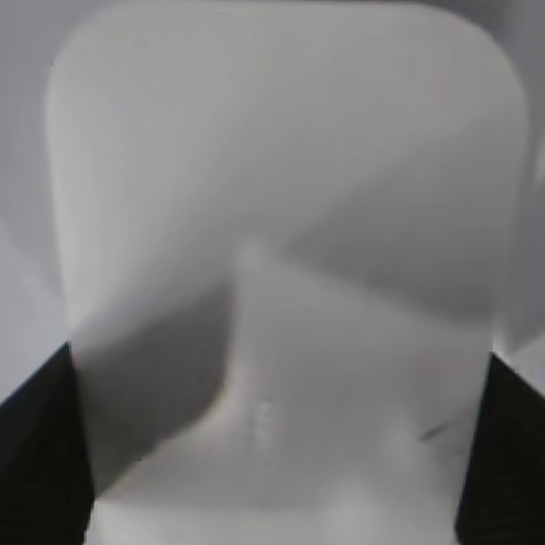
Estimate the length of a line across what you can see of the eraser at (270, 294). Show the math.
Actual size ≈ 6.1 cm
Opposite edges: (65, 294), (494, 294)
Apparent size = 494 − 65 = 429 px
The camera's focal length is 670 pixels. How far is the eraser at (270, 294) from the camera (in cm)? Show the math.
Depth = focal length × actual size / apparent size = 670 × 6.1 / 429 = 9.5 cm
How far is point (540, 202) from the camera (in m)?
0.104
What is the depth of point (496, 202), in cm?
8.7
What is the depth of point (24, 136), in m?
0.110
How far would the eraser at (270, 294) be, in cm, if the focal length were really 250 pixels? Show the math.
Depth = focal length × actual size / apparent size = 250 × 6.1 / 429 = 3.6 cm
